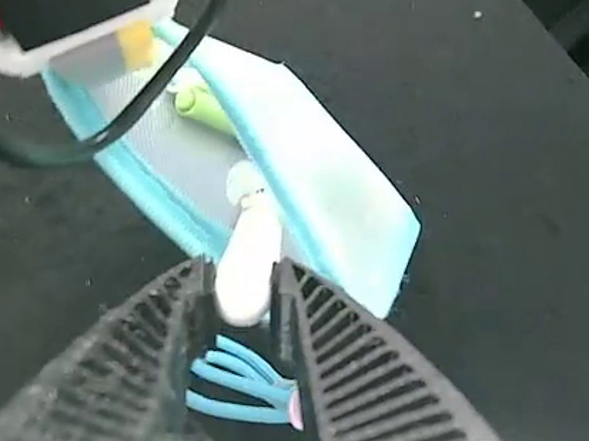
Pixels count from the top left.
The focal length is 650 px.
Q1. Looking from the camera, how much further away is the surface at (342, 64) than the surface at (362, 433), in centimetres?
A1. about 29.8 cm

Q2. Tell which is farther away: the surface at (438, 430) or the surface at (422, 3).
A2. the surface at (422, 3)

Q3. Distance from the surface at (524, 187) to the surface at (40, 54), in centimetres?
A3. about 31.6 cm

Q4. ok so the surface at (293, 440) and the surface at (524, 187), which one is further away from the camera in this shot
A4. the surface at (524, 187)

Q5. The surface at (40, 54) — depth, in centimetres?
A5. about 14.2 cm

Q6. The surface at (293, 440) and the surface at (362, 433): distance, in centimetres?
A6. about 21.9 cm

